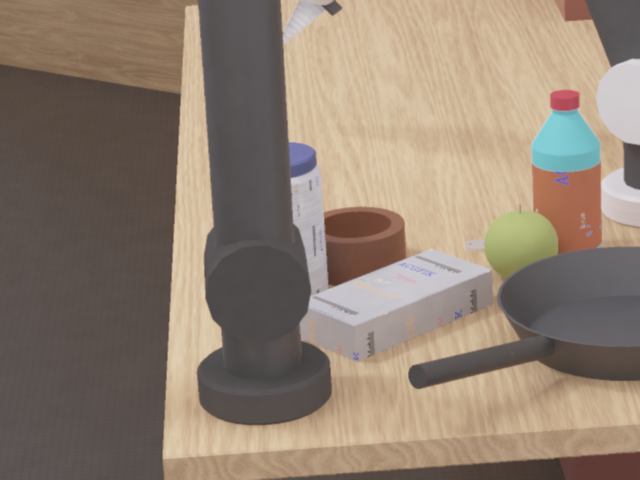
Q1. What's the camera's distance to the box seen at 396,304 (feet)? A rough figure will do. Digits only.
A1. 7

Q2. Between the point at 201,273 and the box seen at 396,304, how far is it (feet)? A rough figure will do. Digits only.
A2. 1

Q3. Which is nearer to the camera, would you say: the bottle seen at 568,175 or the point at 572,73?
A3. bottle seen at 568,175

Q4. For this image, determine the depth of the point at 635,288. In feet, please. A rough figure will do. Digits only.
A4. 7

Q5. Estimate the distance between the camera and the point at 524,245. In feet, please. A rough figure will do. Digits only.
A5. 7

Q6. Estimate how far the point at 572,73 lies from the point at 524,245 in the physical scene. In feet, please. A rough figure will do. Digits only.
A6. 2

